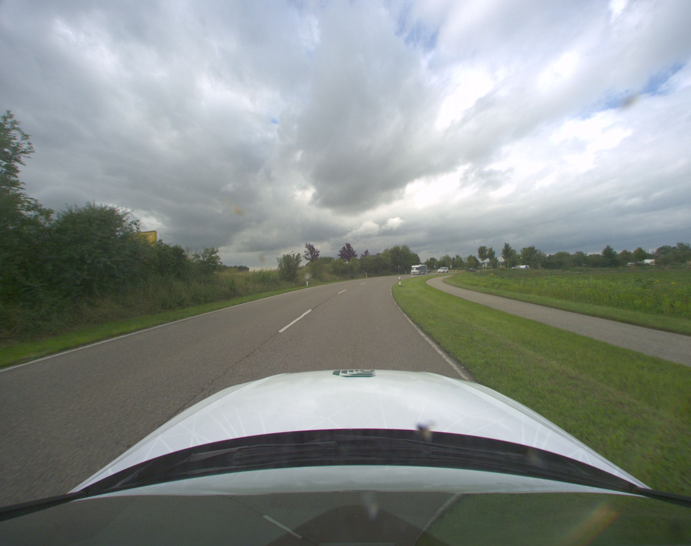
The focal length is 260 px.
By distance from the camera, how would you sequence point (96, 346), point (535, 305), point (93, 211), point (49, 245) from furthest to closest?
point (535, 305), point (93, 211), point (49, 245), point (96, 346)

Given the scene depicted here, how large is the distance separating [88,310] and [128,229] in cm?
287

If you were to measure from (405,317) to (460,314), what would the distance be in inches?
84.1

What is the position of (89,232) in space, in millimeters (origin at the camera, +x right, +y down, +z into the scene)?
(-7712, -1135, 7655)

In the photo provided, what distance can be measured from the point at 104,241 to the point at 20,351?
4.26 meters

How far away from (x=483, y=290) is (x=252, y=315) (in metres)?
16.1

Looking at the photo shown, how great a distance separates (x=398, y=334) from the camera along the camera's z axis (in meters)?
6.20

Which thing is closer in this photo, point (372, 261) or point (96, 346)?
point (96, 346)

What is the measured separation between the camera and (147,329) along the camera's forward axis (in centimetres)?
692

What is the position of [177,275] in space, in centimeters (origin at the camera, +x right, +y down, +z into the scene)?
(-903, 21, 1348)

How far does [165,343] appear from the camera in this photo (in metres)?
5.63

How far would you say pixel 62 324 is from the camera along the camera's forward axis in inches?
258

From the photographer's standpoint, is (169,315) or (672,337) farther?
(169,315)

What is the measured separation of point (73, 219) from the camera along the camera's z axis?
8.08m

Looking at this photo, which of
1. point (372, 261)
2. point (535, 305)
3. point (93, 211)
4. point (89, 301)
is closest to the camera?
point (89, 301)

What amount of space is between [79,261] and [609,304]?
17.8 m

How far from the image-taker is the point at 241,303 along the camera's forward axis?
12600mm

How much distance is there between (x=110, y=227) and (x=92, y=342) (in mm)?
4711

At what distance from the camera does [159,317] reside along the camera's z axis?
8720 mm

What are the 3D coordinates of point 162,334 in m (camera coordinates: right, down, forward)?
(-4.66, 1.53, 6.41)

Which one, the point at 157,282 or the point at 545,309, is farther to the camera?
the point at 157,282

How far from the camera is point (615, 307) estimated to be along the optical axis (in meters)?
9.04

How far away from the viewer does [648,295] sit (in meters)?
9.01
